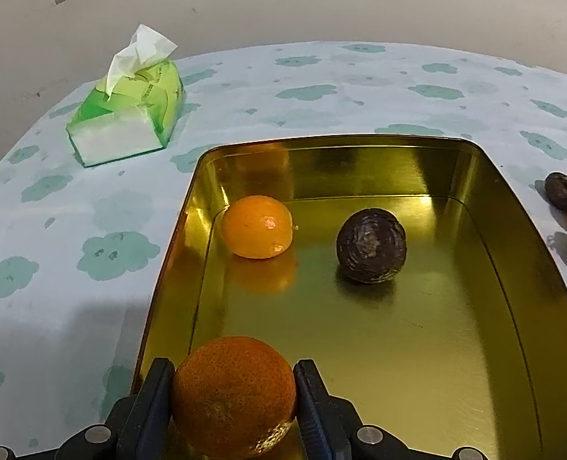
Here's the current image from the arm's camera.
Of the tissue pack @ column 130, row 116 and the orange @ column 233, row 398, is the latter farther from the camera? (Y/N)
N.
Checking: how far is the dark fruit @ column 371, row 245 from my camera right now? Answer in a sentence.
The camera sees the dark fruit @ column 371, row 245 at a depth of 17.6 cm.
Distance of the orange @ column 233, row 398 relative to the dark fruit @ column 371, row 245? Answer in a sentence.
The estimated distance from the orange @ column 233, row 398 to the dark fruit @ column 371, row 245 is 11.1 cm.
